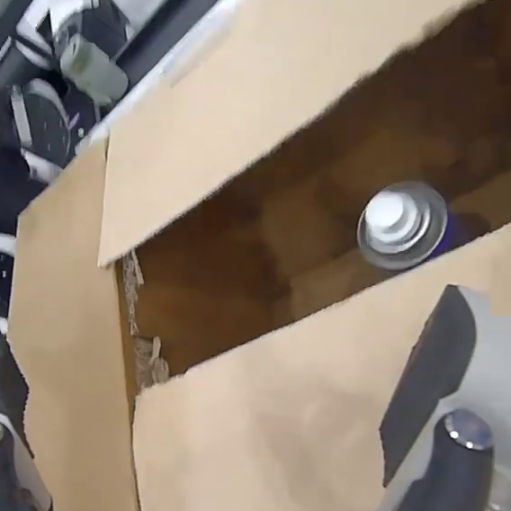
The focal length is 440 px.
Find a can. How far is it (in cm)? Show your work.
Pixel: (405, 227)
Opposite edges: (359, 247), (446, 204)
Span in pixels = √((446 − 359)² + (247 − 204)²) = 97 px
True span ≈ 5.5 cm
Depth = focal length × true span / span in pixels = 440 × 5.5 / 97 = 24.9 cm
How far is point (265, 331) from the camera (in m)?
0.317
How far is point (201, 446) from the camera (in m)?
0.193
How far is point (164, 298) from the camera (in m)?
0.258
